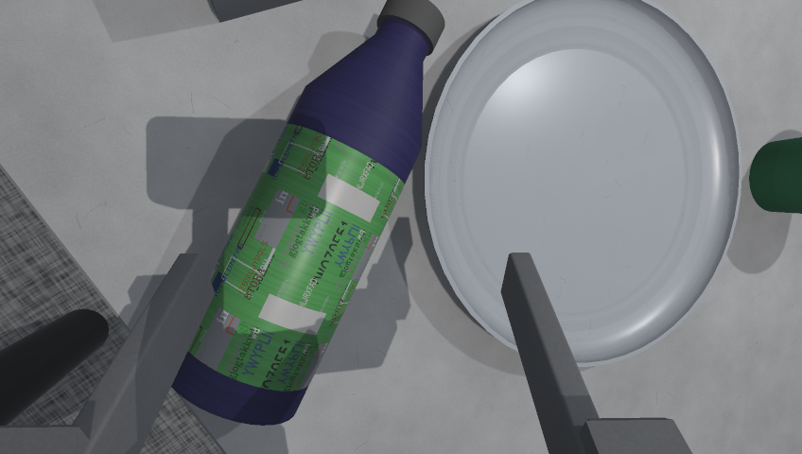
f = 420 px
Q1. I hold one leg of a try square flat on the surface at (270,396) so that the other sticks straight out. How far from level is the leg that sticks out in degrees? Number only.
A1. 67

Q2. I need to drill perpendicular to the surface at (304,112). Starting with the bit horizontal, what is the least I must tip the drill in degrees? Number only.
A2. 32

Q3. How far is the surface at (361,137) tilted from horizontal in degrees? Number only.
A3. 1

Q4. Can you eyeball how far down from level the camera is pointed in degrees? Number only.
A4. 73

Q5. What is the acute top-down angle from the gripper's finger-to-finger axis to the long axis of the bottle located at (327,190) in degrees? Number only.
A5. 64

